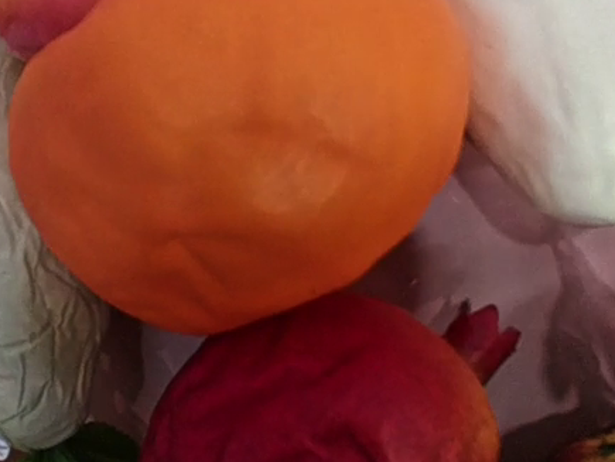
Prompt: Quick one: depth of the surface at (516, 315), in inches? Reply in plain English.
Response: The surface at (516, 315) sits 4.9 in from the camera.

Prompt: I'm wondering how far the surface at (109, 368) is from the surface at (267, 54). Report lengths in inches. Reply in plain English.
Response: Straight-line distance, the surface at (267, 54) to the surface at (109, 368): 4.1 in.

Prompt: Checking: how far is the surface at (571, 197) from my camera right now, in inches? Reply in plain English.
Response: From the viewpoint of this photo, the surface at (571, 197) is 3.0 in away.

Prompt: How far back from the lens is the surface at (529, 379), in inches? Reply in plain English.
Response: Looking through the camera, the surface at (529, 379) is about 4.9 in away.

Prompt: If I'm looking through this camera, how far away is the surface at (109, 368), in inches? Reply in plain English.
Response: The depth of the surface at (109, 368) is 4.9 in.

Prompt: How far does the surface at (611, 351) lie from the point of view of this shot, in inches? Reply in plain English.
Response: The surface at (611, 351) is at a depth of 4.9 in.

